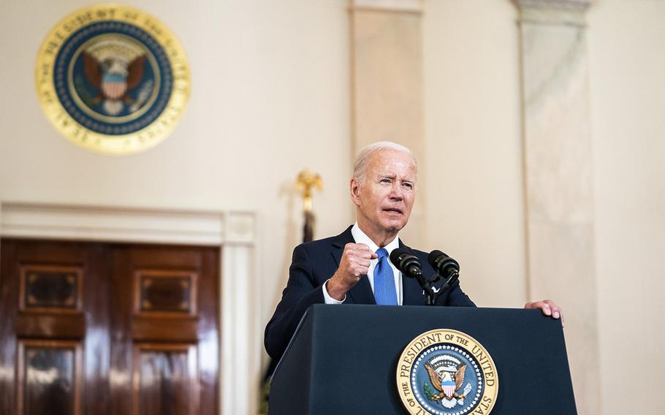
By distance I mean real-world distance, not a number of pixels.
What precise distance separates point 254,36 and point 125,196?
1812 millimetres

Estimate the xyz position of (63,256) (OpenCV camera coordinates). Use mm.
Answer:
(-2046, 375, 14039)

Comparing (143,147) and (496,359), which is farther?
(143,147)

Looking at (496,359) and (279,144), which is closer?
(496,359)

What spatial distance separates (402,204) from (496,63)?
9.25m

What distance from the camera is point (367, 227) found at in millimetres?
6512

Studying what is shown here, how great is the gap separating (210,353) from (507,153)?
10.1 feet

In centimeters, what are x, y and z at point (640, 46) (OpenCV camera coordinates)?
(267, -140, 1600)

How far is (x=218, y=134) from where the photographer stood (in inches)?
570

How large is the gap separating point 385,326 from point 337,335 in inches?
6.1

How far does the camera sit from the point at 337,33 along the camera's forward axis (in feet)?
49.7

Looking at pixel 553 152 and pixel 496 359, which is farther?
pixel 553 152

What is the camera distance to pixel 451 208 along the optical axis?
15.0m

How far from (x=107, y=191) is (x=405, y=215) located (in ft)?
25.4

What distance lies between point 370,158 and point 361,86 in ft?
26.7

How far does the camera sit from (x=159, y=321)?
14141mm

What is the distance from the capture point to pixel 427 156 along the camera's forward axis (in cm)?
1512

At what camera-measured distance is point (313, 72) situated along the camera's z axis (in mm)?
14937

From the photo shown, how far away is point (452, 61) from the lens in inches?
607

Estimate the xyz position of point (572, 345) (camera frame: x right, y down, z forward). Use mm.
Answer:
(1905, 1093, 14656)

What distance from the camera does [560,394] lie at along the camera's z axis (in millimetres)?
5203
